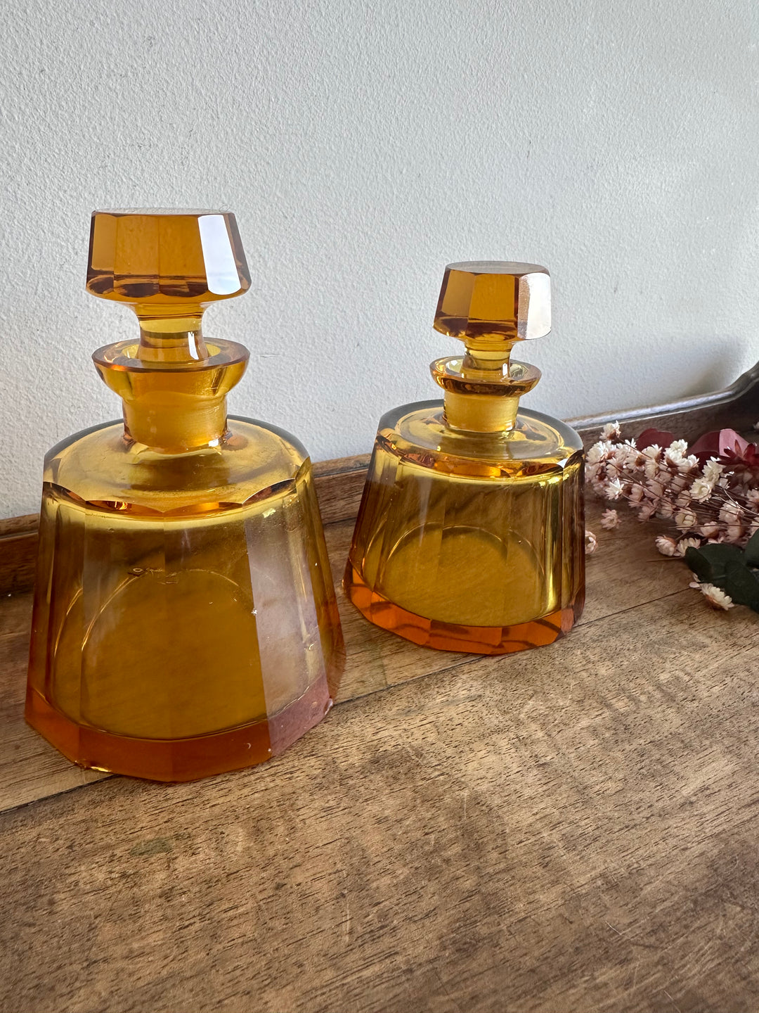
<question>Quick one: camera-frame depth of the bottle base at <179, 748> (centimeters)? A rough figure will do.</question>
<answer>About 31 centimeters from the camera.</answer>
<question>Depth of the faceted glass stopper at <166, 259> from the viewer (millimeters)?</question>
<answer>288 millimeters or so.</answer>
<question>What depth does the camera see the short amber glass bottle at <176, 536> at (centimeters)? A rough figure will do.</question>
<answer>30 centimeters from the camera.</answer>
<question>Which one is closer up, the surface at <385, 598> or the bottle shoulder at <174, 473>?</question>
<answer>The bottle shoulder at <174, 473> is the nearer one.</answer>
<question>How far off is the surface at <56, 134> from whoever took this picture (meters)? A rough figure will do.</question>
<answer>Its depth is about 0.35 meters.</answer>
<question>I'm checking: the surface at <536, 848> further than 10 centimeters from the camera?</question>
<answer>yep</answer>
